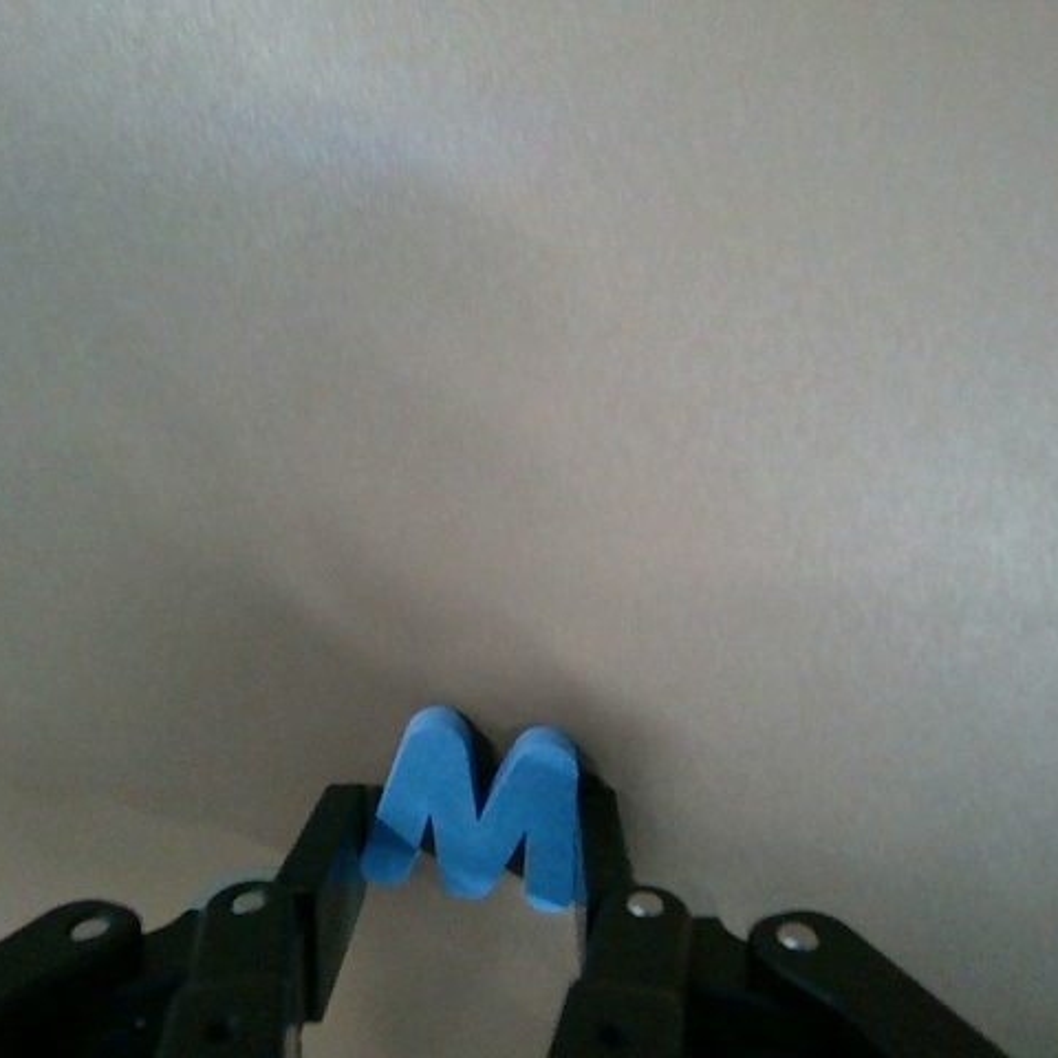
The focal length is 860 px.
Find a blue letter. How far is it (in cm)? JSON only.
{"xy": [430, 787], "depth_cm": 14.3}
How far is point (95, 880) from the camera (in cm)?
16.3
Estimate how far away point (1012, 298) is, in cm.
13.5
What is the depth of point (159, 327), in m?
0.145
